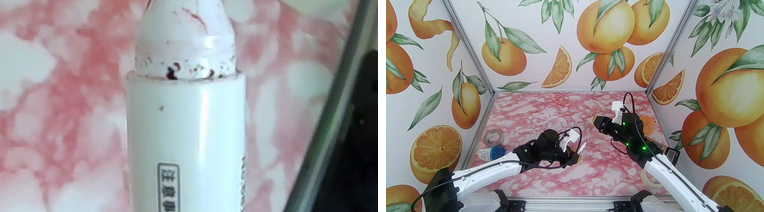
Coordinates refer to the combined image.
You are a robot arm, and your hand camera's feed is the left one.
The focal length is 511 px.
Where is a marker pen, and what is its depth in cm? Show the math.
Pixel: (185, 153)
Endpoints: (130, 167), (244, 167)
Size in the image = 244 − 130 = 114 px
Real size ≈ 1.5 cm
Depth = focal length × real size ÷ size in the image = 511 × 1.5 ÷ 114 = 6.7 cm
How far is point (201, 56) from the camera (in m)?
0.06
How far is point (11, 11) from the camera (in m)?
0.29
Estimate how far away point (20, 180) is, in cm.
25.7
